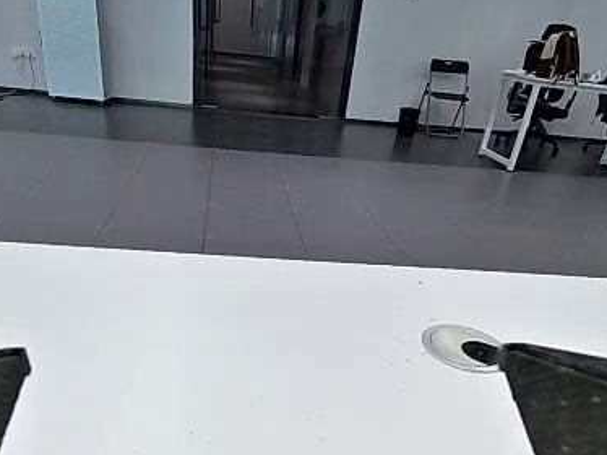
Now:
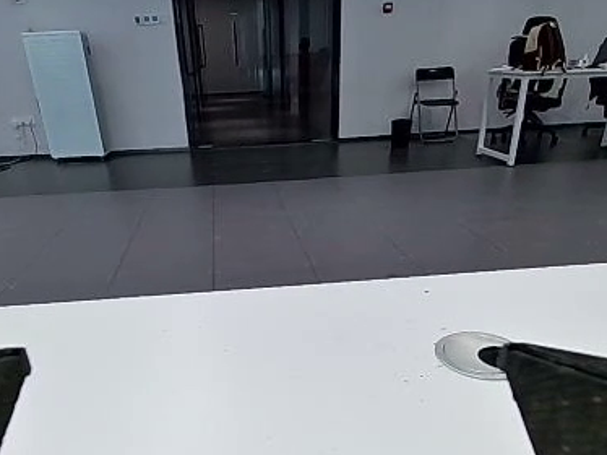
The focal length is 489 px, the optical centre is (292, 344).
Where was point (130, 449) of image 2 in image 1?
[127, 393]
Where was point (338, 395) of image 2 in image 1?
[327, 368]
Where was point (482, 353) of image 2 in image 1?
[466, 346]
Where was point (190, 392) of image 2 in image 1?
[187, 348]
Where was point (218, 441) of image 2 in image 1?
[211, 396]
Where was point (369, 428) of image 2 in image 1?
[353, 401]
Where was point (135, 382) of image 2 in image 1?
[133, 332]
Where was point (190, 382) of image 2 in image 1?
[187, 339]
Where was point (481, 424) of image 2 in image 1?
[456, 410]
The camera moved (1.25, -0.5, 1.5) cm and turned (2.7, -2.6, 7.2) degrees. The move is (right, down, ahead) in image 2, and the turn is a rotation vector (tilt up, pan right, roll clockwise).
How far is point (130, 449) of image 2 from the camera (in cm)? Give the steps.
Match in image 1: (127, 393)
Lens distortion: small
With the camera's turn undone = (127, 393) rotated by (-2.7, 2.6, -7.2) degrees = (159, 434)
Disparity in x = 159 - 130 = 29 px
Pixels from centre = 159 - 292 = -133 px
Depth = (focal length * move right - pixels from centre * move ahead) / disparity = (489 * 1.25 - (-133) * 1.5) / 29 = (611.25 - (-199.5)) / 29 = 810.75 / 29 = 28.0 cm
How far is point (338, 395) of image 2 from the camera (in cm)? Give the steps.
Match in image 1: (327, 368)
Lens distortion: small
With the camera's turn undone = (327, 368) rotated by (-2.7, 2.6, -7.2) degrees = (354, 385)
Disparity in x = 354 - 338 = 16 px
Pixels from centre = 354 - 292 = 62 px
Depth = (focal length * move right - pixels from centre * move ahead) / disparity = (489 * 1.25 - 62 * 1.5) / 16 = (611.25 - 93) / 16 = 518.25 / 16 = 32.4 cm
